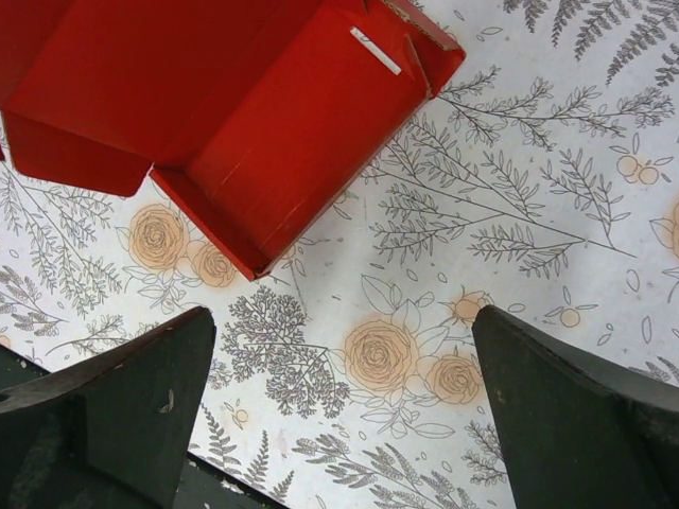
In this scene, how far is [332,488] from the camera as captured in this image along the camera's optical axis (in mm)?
259

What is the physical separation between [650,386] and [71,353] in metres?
0.315

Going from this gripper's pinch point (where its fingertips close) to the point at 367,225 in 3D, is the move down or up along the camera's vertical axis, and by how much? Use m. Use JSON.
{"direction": "up", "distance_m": 0.035}

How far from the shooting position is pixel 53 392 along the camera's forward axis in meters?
0.078

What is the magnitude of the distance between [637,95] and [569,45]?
39mm

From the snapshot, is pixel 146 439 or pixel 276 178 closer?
pixel 146 439

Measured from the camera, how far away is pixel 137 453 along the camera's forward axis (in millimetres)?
96

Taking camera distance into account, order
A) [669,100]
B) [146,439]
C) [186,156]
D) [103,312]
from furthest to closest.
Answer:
[103,312]
[186,156]
[669,100]
[146,439]

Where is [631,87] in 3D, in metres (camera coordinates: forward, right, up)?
(0.211, 0.136, 0.078)

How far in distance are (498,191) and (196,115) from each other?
15.8 cm

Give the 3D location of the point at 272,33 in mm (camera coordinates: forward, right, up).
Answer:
(228, -33, 110)

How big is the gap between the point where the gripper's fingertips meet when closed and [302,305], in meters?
0.109

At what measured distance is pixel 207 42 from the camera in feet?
0.677

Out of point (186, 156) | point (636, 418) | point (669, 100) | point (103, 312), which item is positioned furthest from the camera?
point (103, 312)

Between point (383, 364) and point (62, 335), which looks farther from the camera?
point (62, 335)

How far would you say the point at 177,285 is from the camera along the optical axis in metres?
0.272

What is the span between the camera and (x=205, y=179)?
0.262 metres

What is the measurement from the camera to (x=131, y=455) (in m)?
0.093

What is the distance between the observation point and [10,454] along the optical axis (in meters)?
0.061

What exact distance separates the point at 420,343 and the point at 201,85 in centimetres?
17.0

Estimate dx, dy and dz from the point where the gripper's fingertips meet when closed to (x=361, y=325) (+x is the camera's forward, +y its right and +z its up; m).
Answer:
(0.099, 0.010, -0.018)

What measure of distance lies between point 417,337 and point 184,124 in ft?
0.537

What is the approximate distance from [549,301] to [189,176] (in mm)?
204

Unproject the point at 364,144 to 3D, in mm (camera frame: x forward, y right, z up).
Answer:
(240, 13, 57)

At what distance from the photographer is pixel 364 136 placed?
0.240 meters

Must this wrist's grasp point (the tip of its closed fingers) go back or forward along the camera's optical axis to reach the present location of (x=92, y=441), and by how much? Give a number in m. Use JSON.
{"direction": "back", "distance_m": 0.070}
